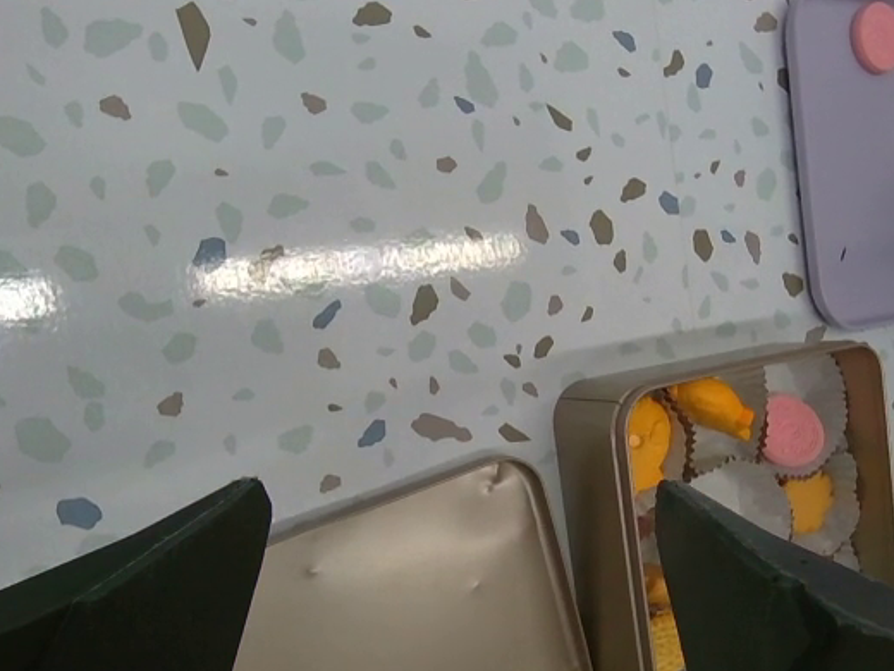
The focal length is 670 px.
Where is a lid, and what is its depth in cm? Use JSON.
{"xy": [413, 656], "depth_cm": 31.8}
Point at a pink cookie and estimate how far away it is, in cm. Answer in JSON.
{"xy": [875, 24], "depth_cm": 44.1}
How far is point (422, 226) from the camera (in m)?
0.32
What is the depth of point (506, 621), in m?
0.34
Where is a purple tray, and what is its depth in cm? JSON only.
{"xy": [891, 252], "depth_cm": 46.1}
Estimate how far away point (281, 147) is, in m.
0.29
